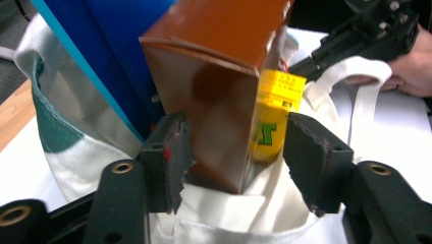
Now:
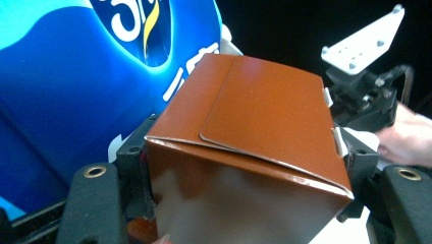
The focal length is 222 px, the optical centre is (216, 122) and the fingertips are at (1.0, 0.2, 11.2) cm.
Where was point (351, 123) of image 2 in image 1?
[363, 52]
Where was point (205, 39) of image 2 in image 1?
out of view
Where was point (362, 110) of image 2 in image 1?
[377, 38]
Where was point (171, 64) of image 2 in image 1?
out of view
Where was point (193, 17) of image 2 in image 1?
out of view
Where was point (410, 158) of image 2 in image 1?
[424, 87]
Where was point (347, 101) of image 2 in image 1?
[364, 30]
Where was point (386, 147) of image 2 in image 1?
[401, 77]
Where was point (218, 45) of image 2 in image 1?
out of view
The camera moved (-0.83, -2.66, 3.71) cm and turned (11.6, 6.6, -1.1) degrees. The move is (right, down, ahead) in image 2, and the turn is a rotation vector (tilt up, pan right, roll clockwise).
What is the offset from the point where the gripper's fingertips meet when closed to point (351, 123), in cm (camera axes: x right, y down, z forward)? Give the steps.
Same point in image 1: (363, 52)
Lens distortion: small
Corrected for the turn = (363, 52) rotated by (-11.6, -6.6, 1.1) degrees = (325, 104)
Disparity in x = 325 - 351 = -26 px
Pixels from centre = 325 - 216 = 109 px
Depth = (focal length * move right - pixels from centre * move ahead) / disparity = (222 * (-0.83) - 109 * 3.71) / (-26) = (-184.26 - 404.39) / (-26) = -588.65 / (-26) = 22.6 cm
Right of the camera ~ 13.9 cm
Down from the camera ~ 0.1 cm
Offset = (right, down, depth) - fingertips = (13.9, 0.1, 22.6) - (1.0, 0.2, 11.2) = (12.9, -0.1, 11.4) cm
Between the fingers? no
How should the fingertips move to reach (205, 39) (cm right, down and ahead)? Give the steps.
Same point in image 1: out of view, so can't triangulate
Estimated depth ~ 15.2 cm
Right of the camera = (x - centre x) * depth / focal length = (205 - 216) * 15.2 / 222 = -0.8 cm
Down from the camera = (y - centre y) * depth / focal length = (39 - 122) * 15.2 / 222 = -5.7 cm
Offset = (right, down, depth) - fingertips = (-0.8, -5.7, 15.2) - (1.0, 0.2, 11.2) = (-1.8, -5.9, 4.0) cm
Between the fingers? no
